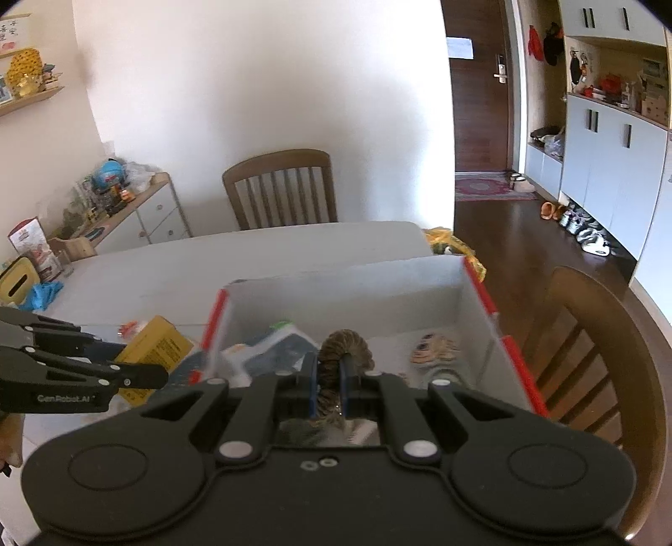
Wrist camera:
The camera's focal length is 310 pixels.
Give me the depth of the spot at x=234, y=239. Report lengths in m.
Maybe 0.632 m.
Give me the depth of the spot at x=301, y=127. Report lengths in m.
Maybe 1.069 m.
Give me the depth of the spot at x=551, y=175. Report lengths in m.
Maybe 1.860 m.
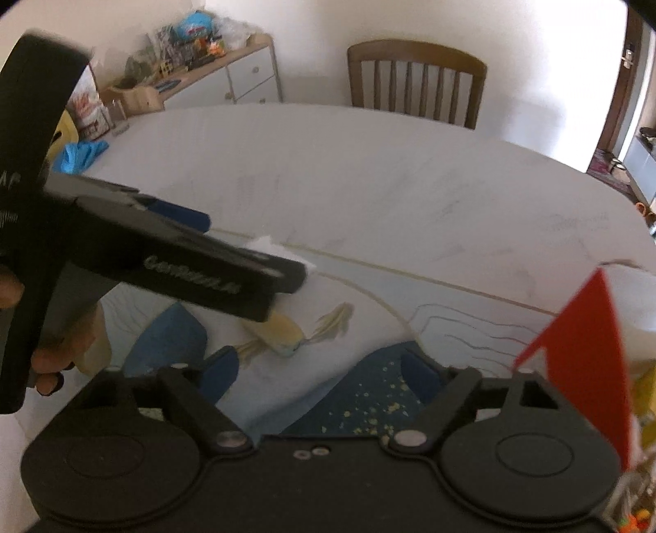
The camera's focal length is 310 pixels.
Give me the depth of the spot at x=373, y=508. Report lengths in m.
Maybe 0.039 m.
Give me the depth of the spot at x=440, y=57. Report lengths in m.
Maybe 0.672 m.
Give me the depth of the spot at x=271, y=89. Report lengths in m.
Maybe 0.946 m.
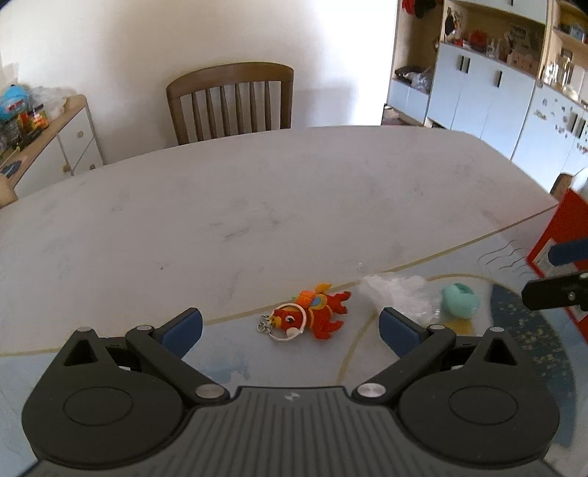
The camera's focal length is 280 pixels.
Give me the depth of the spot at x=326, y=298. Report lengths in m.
Maybe 0.190 m.
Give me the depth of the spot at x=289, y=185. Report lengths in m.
Maybe 0.308 m.
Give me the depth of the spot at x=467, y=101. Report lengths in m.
Maybe 1.659 m.
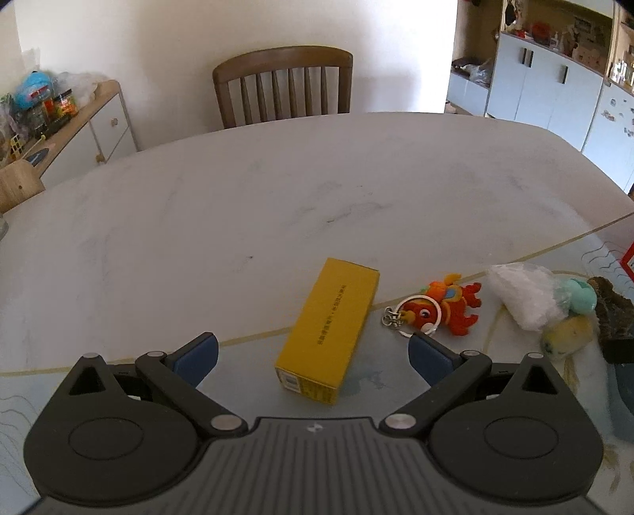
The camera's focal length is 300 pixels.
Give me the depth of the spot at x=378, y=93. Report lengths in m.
Maybe 0.997 m.
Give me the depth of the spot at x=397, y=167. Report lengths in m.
Maybe 0.285 m.
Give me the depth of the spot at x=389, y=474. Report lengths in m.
Maybe 0.044 m.
